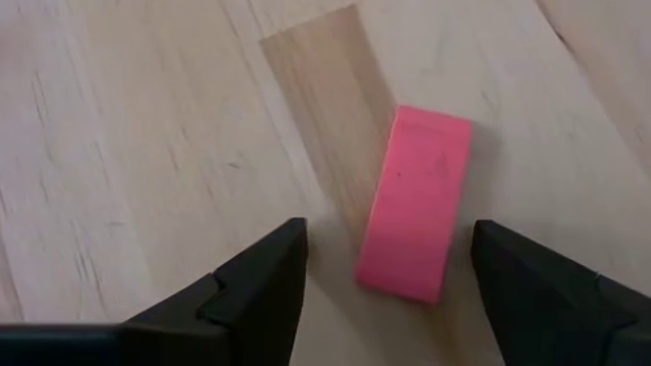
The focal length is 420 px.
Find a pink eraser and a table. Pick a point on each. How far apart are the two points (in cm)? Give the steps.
Pink eraser: at (415, 203), depth ≈ 10.5 cm
Table: at (127, 130), depth ≈ 11.4 cm
Offset across the image ≈ 7.9 cm
Depth offset = 11.4 − 10.5 = 0.9 cm
Distance = √(offset across the image² + depth offset²) = √(7.9² + 0.9²) = 8.0 cm
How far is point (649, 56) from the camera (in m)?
0.121
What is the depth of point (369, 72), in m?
0.119
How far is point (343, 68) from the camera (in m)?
0.119
